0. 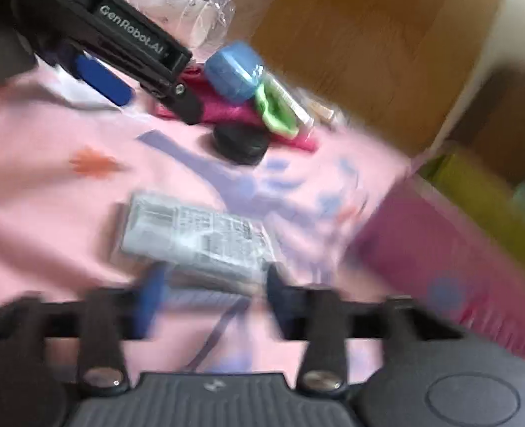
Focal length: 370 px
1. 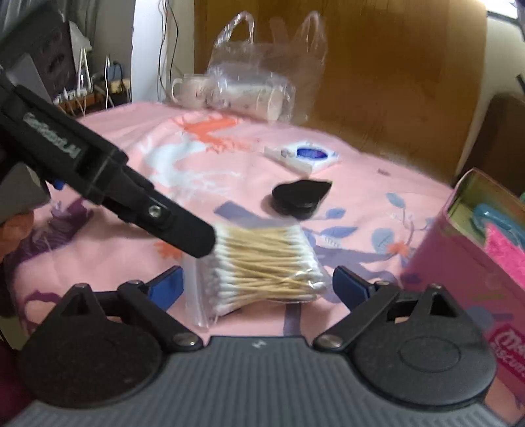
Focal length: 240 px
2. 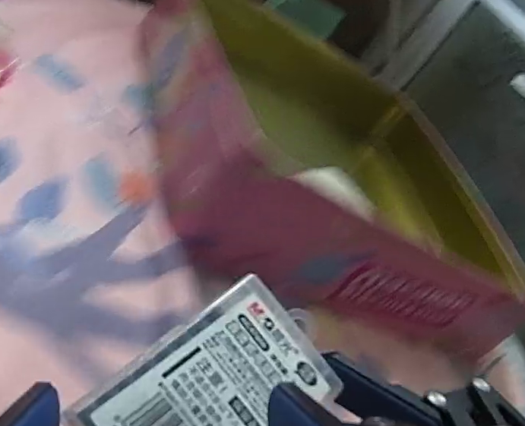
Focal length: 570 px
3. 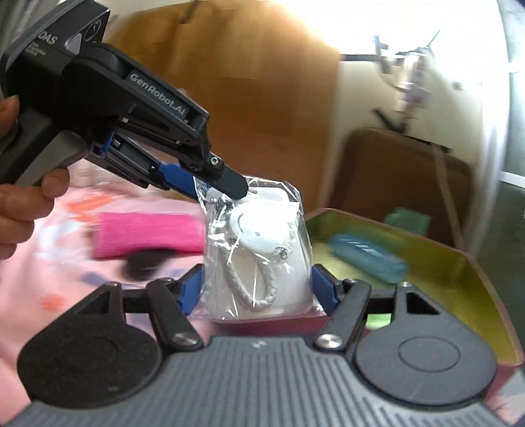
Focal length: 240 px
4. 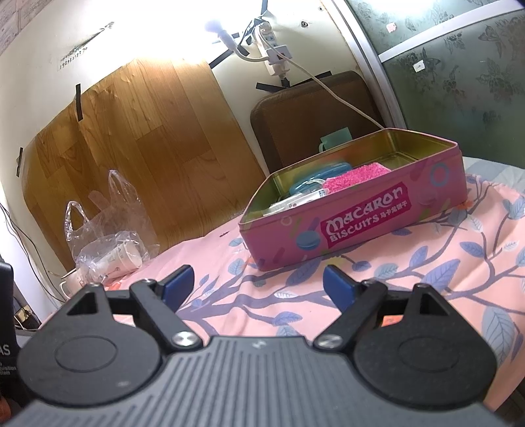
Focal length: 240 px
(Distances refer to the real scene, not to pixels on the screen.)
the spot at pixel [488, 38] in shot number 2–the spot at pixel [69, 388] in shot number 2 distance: 0.66 m
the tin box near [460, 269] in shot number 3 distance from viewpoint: 0.30 m
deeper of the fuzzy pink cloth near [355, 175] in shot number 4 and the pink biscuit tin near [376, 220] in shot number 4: the fuzzy pink cloth
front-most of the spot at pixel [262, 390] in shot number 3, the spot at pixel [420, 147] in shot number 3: the spot at pixel [262, 390] in shot number 3
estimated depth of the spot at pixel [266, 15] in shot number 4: 0.52 m
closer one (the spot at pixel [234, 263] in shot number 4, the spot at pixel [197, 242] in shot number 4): the spot at pixel [234, 263] in shot number 4
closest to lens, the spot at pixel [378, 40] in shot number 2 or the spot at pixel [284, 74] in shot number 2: the spot at pixel [284, 74] in shot number 2
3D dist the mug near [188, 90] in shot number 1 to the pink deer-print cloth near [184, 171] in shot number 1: 0.34 m
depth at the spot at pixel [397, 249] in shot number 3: 0.38 m
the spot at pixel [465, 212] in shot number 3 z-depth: 0.43 m
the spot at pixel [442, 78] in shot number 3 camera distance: 0.38 m
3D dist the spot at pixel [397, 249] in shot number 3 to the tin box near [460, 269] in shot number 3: 0.13 m
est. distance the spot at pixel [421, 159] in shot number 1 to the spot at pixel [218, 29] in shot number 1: 0.59 m
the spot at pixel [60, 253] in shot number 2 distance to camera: 0.21 m
